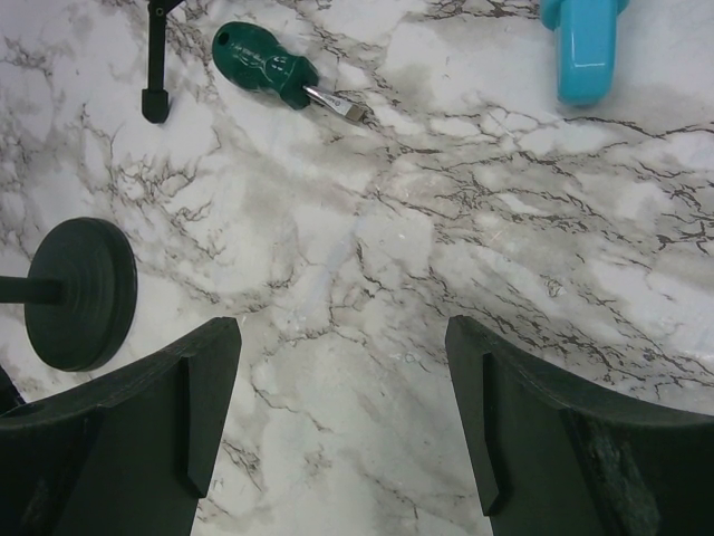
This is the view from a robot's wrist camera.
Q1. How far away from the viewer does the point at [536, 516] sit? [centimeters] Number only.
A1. 7.9

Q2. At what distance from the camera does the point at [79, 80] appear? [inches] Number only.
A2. 13.8

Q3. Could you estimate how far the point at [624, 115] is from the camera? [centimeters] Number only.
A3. 17.4

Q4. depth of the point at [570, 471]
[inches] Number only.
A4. 2.5

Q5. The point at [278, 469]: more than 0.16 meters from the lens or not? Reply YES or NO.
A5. YES.

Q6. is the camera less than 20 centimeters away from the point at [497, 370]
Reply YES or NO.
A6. YES.

